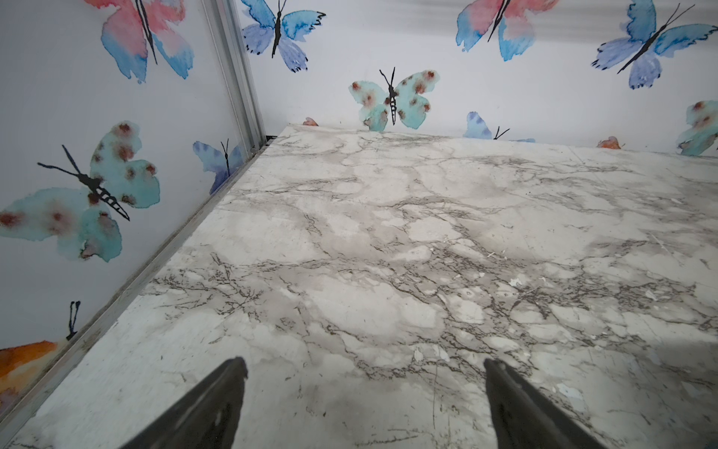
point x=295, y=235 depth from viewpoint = 11 in.
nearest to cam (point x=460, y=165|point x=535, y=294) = Point x=535, y=294.
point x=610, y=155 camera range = 16 in.
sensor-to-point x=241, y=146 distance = 19 in.
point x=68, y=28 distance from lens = 9 in.
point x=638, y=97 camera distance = 16 in.
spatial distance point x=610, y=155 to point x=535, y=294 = 14 in.
